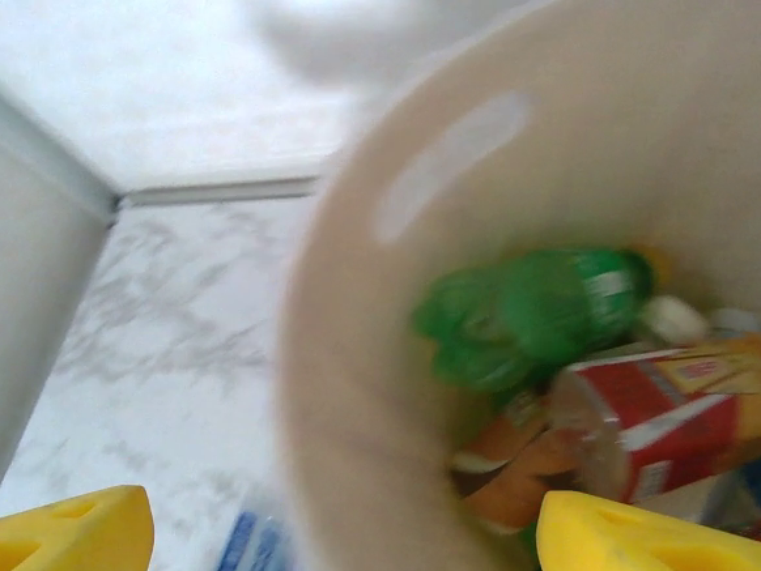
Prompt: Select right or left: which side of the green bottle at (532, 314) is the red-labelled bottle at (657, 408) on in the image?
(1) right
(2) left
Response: 1

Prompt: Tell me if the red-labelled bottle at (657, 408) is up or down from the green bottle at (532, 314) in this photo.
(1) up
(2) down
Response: 2

